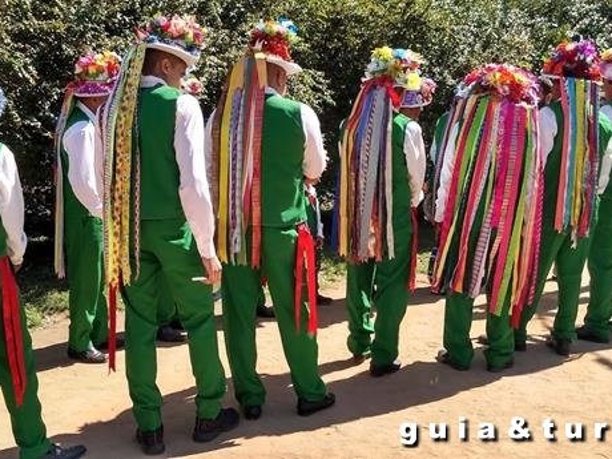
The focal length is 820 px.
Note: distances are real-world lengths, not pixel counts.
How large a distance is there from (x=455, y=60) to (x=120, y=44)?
173 inches

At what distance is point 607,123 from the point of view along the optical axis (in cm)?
572

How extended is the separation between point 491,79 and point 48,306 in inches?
162

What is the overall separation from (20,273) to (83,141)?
11.0 ft

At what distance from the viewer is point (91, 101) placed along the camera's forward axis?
532 centimetres

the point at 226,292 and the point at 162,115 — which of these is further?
the point at 226,292

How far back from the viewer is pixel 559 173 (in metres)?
5.53

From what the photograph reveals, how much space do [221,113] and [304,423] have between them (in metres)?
1.79

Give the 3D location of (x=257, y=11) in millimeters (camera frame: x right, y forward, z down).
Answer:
(-519, 8778, -2330)

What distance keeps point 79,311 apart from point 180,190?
2.00 metres

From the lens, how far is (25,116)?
23.4 ft

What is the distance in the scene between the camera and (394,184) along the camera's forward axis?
522 cm

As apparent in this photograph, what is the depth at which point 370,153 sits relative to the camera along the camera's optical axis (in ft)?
17.0

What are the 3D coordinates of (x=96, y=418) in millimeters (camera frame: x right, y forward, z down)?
(-1203, 4695, 1085)

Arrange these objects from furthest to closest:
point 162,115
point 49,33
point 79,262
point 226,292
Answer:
point 49,33 > point 79,262 > point 226,292 > point 162,115

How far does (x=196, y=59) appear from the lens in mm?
4088

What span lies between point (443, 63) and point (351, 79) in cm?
118

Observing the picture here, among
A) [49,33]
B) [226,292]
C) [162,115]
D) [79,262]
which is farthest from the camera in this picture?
[49,33]

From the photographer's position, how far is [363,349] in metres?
5.76

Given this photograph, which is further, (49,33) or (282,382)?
(49,33)

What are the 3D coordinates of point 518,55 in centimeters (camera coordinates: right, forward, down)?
(274, 1071, -225)

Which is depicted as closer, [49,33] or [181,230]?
[181,230]

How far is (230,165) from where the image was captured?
14.5ft
